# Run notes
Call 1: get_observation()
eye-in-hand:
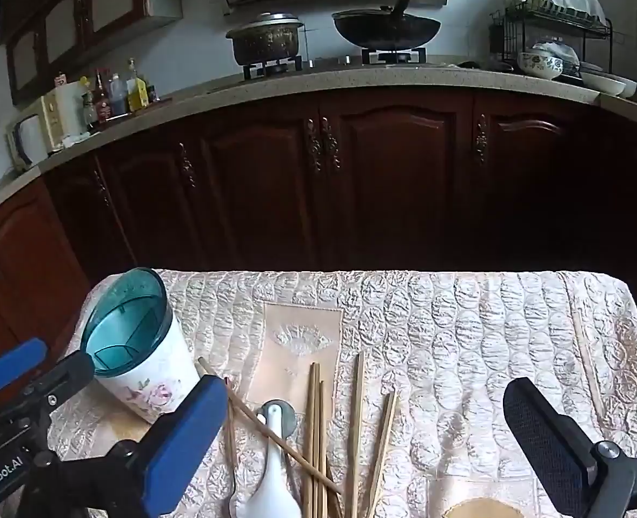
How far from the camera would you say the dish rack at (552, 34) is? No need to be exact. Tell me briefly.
Roughly 88 centimetres from the viewpoint.

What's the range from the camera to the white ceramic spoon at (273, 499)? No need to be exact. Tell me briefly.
I'd say 24 centimetres.

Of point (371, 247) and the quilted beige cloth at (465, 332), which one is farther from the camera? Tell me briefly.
Point (371, 247) sits farther back.

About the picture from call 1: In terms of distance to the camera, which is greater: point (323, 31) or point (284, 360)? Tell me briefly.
point (323, 31)

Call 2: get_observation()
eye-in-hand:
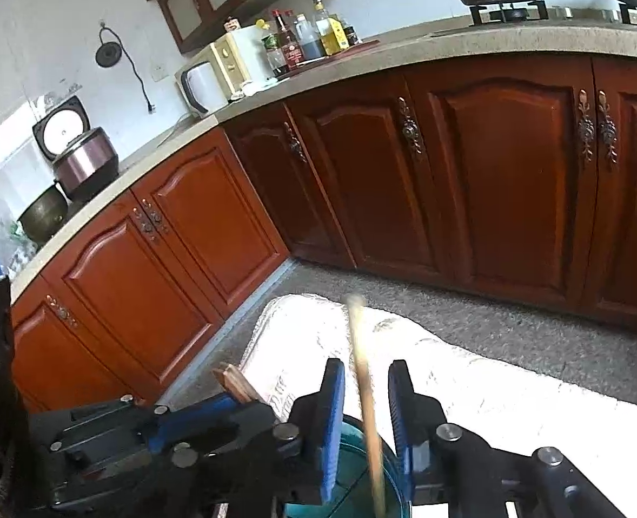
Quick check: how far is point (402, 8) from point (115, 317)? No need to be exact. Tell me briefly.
150 centimetres or so.

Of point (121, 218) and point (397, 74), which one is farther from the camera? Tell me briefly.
I'd go with point (121, 218).

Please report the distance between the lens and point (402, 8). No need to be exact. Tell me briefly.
It's 95 centimetres away.

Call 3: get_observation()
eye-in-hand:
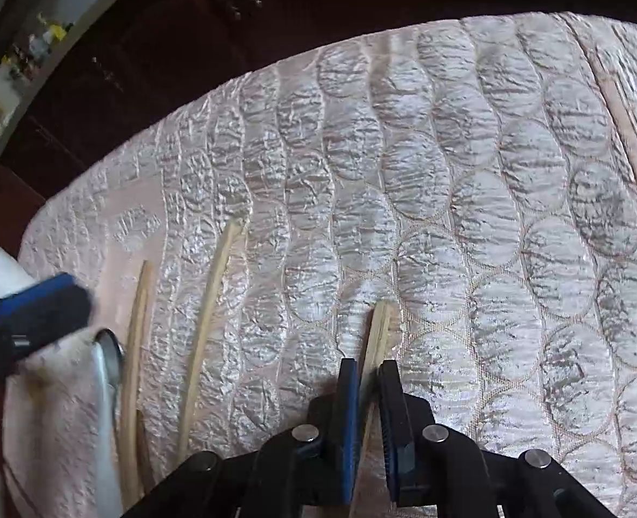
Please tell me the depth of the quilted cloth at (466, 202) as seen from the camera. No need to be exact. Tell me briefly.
Around 13 centimetres.

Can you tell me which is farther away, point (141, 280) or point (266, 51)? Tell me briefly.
The more distant is point (266, 51).

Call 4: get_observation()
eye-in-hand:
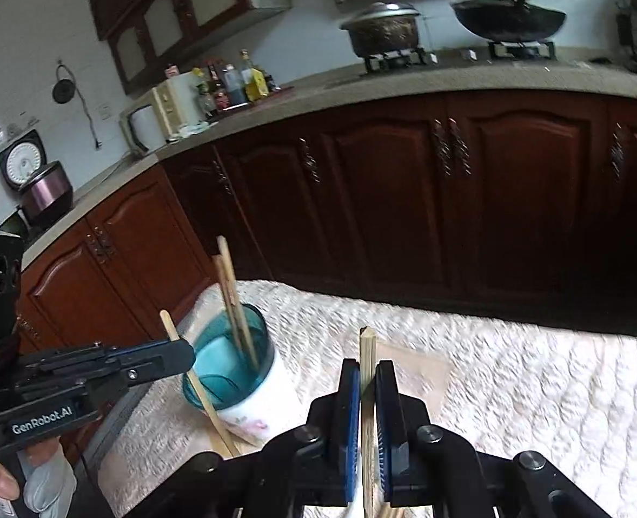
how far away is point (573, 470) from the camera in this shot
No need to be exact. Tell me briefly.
Looks like 20 centimetres.

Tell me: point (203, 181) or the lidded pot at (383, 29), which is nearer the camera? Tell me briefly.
Should be the lidded pot at (383, 29).

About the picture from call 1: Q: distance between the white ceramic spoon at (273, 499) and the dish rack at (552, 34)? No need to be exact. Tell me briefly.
Close to 165 centimetres.

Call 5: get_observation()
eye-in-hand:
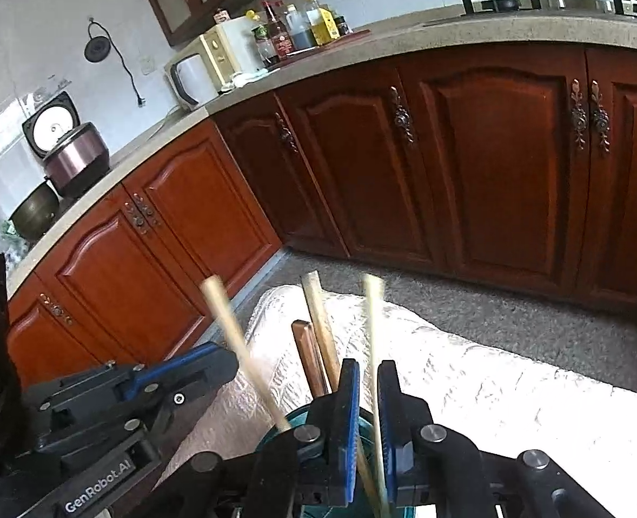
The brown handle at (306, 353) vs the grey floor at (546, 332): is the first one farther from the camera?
nope

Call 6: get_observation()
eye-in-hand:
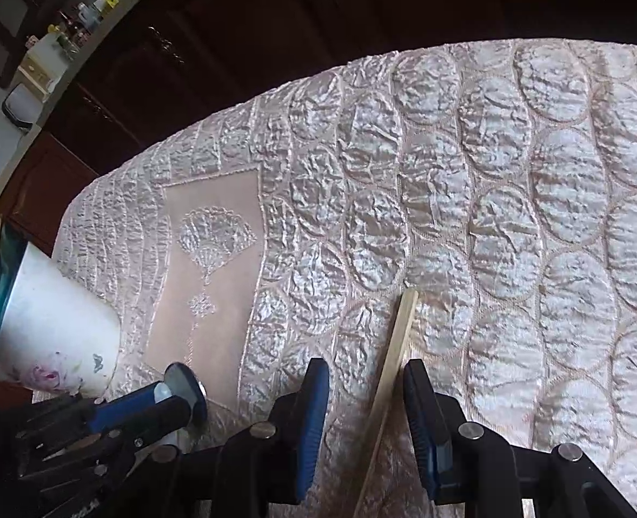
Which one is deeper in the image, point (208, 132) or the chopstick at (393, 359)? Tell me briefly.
The more distant is point (208, 132).

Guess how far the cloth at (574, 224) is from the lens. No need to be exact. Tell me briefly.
The camera is 9 centimetres from the cloth at (574, 224).

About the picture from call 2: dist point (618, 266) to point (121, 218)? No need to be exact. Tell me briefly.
Looks like 142 centimetres.

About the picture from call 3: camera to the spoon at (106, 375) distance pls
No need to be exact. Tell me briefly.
Around 20 centimetres.

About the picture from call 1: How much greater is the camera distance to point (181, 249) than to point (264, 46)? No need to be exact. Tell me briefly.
26 centimetres farther.

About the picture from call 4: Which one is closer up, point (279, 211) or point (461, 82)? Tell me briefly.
Point (461, 82) is nearer.

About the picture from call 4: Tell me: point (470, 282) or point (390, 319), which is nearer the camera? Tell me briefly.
Point (390, 319) is closest.

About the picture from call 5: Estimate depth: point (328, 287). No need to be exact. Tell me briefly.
Close to 129 centimetres.

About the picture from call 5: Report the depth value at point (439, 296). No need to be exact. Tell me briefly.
Estimated at 103 centimetres.

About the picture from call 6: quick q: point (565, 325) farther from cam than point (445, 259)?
nope

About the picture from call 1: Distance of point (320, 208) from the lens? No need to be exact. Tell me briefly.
Maybe 96 centimetres.

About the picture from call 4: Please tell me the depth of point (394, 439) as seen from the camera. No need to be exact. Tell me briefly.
7 centimetres from the camera.

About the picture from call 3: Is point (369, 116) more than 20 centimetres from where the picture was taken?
nope

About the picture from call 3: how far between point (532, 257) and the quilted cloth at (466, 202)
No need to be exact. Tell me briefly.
approx 4 centimetres

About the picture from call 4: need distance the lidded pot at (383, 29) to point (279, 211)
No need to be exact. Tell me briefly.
I get 69 centimetres.

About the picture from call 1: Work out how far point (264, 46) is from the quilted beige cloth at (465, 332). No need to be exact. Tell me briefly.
Roughly 96 centimetres.

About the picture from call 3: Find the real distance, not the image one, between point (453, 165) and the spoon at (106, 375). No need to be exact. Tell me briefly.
Best guess: 26 centimetres.

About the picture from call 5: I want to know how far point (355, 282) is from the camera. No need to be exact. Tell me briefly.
Maybe 124 centimetres.

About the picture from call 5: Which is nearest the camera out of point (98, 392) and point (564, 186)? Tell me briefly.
Should be point (98, 392).

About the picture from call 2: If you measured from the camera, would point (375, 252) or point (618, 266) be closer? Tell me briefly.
Pretty sure it's point (618, 266).

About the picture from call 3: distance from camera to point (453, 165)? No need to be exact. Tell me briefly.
About 14 centimetres.

